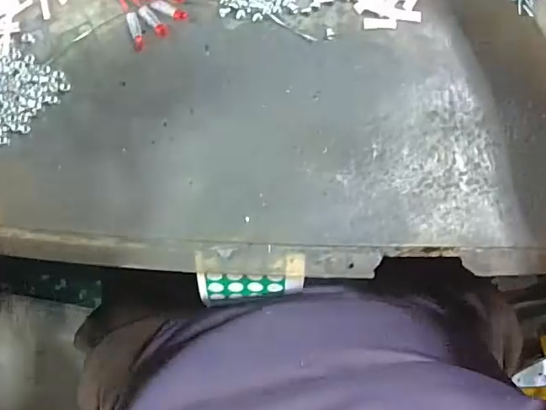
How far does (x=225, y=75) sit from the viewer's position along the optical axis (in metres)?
0.326

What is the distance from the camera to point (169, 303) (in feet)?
1.441

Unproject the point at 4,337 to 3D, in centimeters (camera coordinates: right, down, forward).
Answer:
(-60.1, 31.4, 103.8)

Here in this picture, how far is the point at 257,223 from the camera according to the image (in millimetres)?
318

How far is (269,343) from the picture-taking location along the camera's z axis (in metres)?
0.351

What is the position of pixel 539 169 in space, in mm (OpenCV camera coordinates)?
(190, -21, 333)

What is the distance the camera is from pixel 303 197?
1.053 feet

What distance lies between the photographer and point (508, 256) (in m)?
0.324

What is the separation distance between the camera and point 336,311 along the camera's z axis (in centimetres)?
38.7

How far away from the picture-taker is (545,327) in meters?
1.054

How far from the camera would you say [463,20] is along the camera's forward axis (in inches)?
13.33
